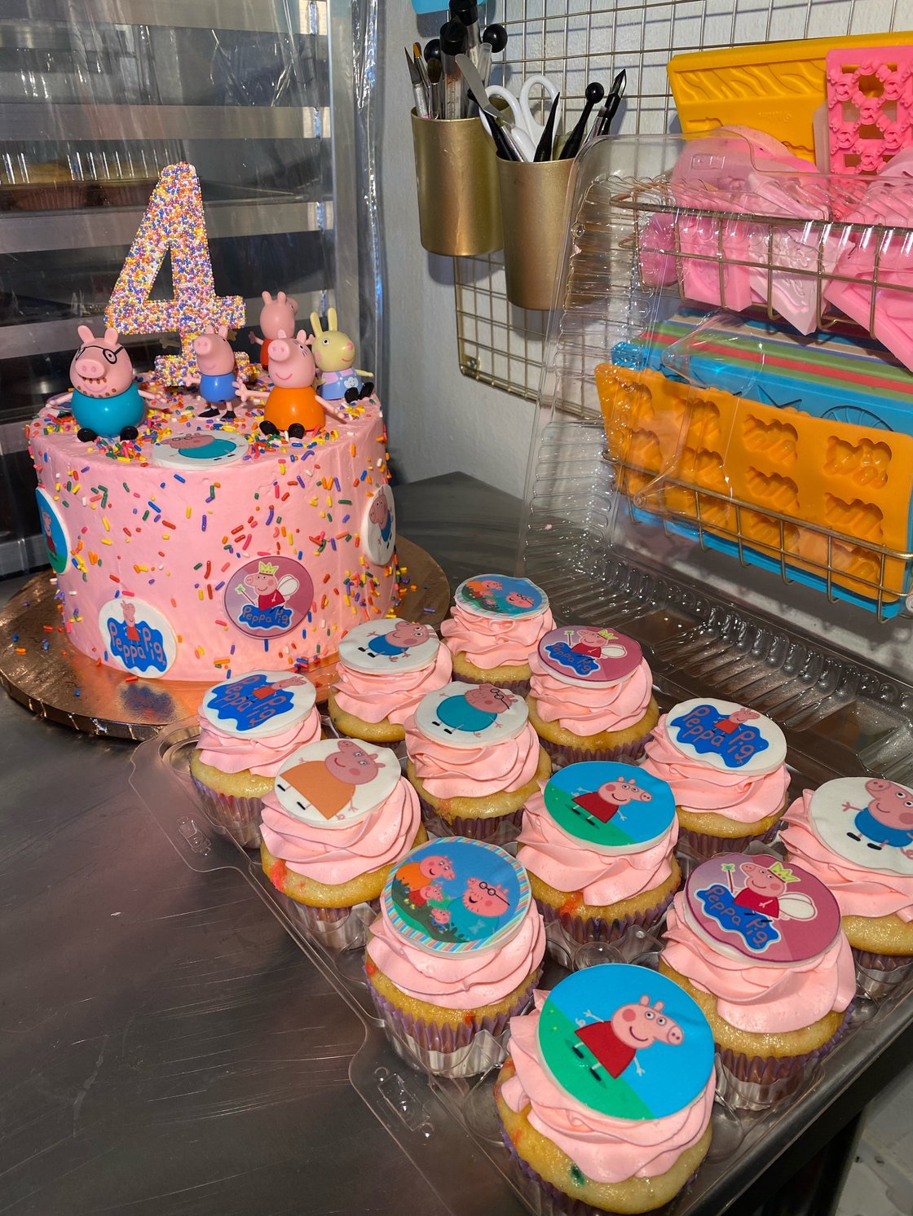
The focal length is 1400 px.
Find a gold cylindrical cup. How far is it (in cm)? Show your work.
Position in the image: (456, 186)
Endpoints: (446, 120), (468, 256)
Apparent size = sqrt((468 - 446)**2 + (256 - 120)**2) = 138 px
True size ~ 8.1 cm
Depth = focal length * true size / apparent size = 1400 * 8.1 / 138 = 82.2 cm
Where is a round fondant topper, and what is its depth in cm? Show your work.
Position in the image: (626, 1042)
Endpoints: (543, 1004), (708, 1079)
Apparent size = sqrt((708 - 543)**2 + (1079 - 1004)**2) = 181 px
True size ~ 6.0 cm
Depth = focal length * true size / apparent size = 1400 * 6.0 / 181 = 46.4 cm
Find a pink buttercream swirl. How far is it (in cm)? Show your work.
Position in the image: (592, 1126)
Endpoints: (516, 1075), (677, 1158)
Apparent size = sqrt((677 - 516)**2 + (1158 - 1075)**2) = 181 px
True size ~ 5.7 cm
Depth = focal length * true size / apparent size = 1400 * 5.7 / 181 = 44.1 cm
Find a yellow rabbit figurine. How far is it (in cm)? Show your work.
Position in the image: (337, 362)
Endpoints: (315, 313), (350, 402)
Apparent size = sqrt((350 - 315)**2 + (402 - 313)**2) = 96 px
True size ~ 5.3 cm
Depth = focal length * true size / apparent size = 1400 * 5.3 / 96 = 77.3 cm
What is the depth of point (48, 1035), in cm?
52.6
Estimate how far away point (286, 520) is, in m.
0.700
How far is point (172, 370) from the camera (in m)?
0.798
